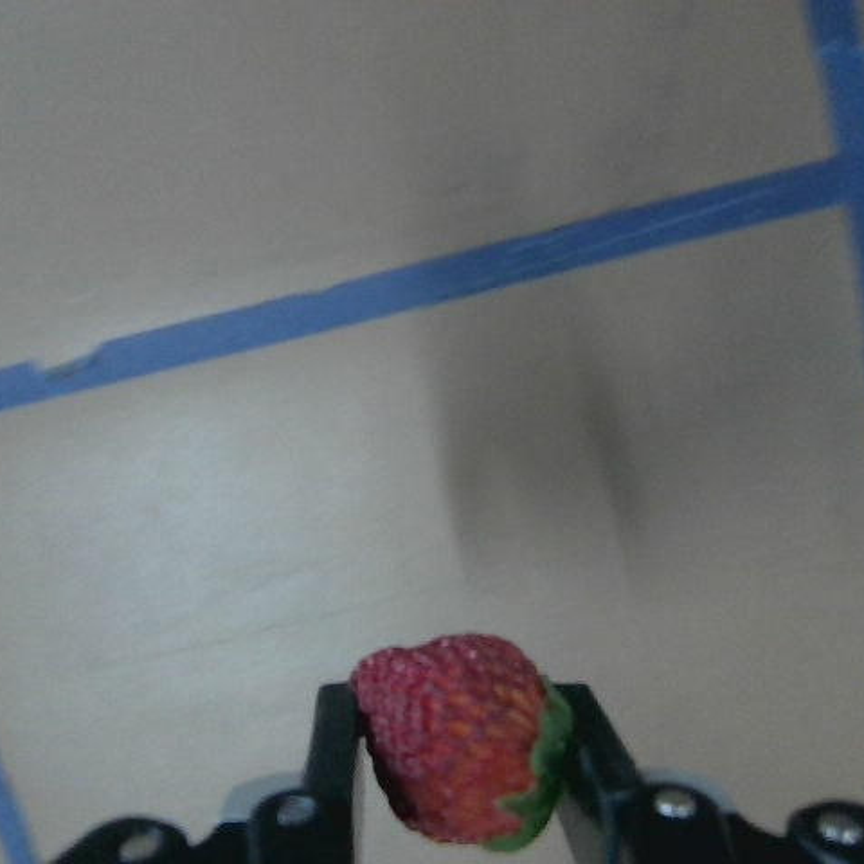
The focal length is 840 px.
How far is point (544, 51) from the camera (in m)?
0.175
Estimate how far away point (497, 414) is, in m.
0.192
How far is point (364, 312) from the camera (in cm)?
19.0
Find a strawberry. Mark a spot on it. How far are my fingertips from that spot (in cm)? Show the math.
Where the fingertips would meet: pixel (456, 735), depth ≈ 16.0 cm
Strawberry: pixel (468, 729), depth ≈ 12.7 cm
Forward = object depth - fingertip depth = 12.7 - 16.0 = -3.3 cm
Right of the fingertips ≈ -0.1 cm
Down from the fingertips ≈ -1.3 cm
Distance = sqrt(forward^2 + right^2 + down^2) = sqrt((-3.3)^2 + (-0.1)^2 + (-1.3)^2) = 3.5 cm
